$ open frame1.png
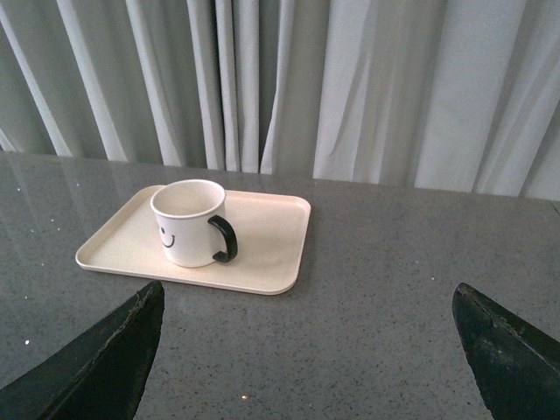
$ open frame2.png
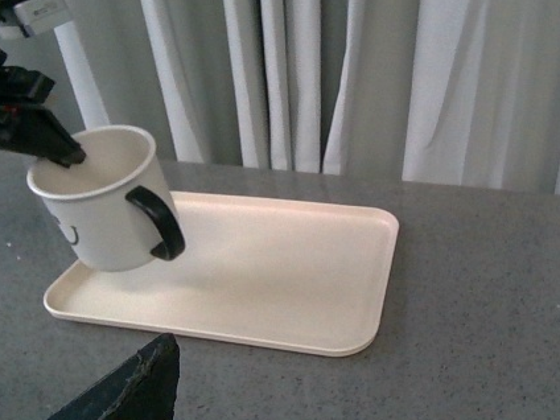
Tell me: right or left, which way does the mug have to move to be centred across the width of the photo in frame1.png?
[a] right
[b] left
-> a
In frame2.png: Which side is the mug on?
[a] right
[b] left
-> b
